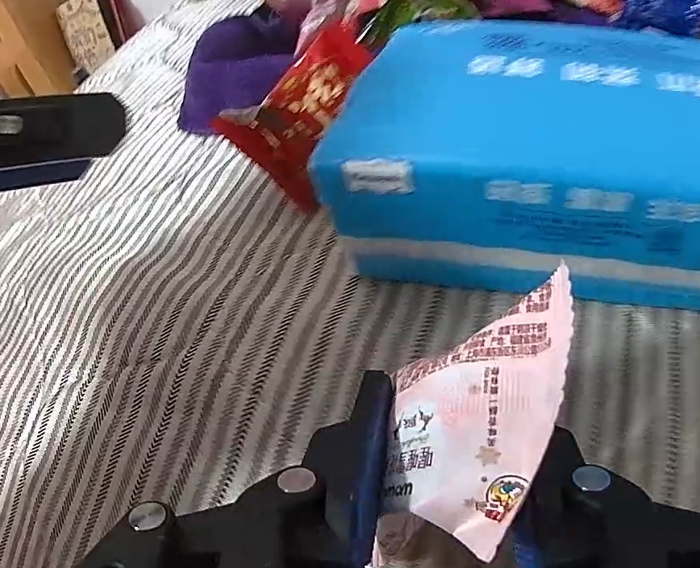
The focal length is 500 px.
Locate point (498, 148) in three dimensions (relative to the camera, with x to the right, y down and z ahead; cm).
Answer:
(3.7, -3.4, 11.7)

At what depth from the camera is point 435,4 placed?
210 millimetres

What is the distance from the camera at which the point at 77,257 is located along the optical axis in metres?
0.237

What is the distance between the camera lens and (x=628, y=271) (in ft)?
0.416

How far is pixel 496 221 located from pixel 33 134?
0.431 feet

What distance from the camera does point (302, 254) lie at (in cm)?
19.4

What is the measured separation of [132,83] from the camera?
0.362m

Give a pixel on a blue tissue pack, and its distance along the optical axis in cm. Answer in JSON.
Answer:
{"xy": [579, 153], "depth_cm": 10.9}

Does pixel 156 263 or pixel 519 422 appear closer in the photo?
pixel 519 422

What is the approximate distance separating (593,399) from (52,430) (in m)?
0.204

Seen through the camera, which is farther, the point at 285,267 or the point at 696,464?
the point at 285,267

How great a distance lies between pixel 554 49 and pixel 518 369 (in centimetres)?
10.8

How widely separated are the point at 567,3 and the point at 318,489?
317mm

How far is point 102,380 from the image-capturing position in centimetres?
18.3

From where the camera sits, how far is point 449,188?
125mm

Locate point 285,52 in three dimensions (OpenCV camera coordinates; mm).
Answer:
(-46, -147, 294)

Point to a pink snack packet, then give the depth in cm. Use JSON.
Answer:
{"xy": [481, 425], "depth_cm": 8.3}

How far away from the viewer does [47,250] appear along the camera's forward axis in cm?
25.2

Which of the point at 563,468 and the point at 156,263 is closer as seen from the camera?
the point at 563,468
